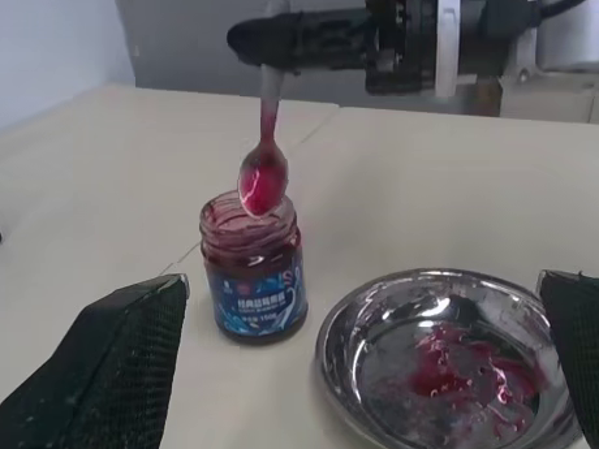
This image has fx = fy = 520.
<question>Which one is closer to the lens, the thin silver spoon located at [264, 156] or pixel [103, 12], in this image?</question>
<answer>the thin silver spoon located at [264, 156]</answer>
<question>Range to pixel [515, 316]? [cm]</question>
<answer>about 28.7 cm</answer>
<question>Need depth of pixel [444, 73] from the camera. [cm]</question>
<answer>about 22.9 cm</answer>
<question>Range to pixel [297, 406]? [cm]</question>
<answer>about 26.7 cm</answer>
<question>What is the distance between the camera and pixel [251, 207]? [cm]</question>
<answer>about 25.0 cm</answer>
<question>Judging from the image, how far is the thin silver spoon located at [264, 156] from pixel [251, 207]? [cm]</question>
<answer>about 2.6 cm</answer>
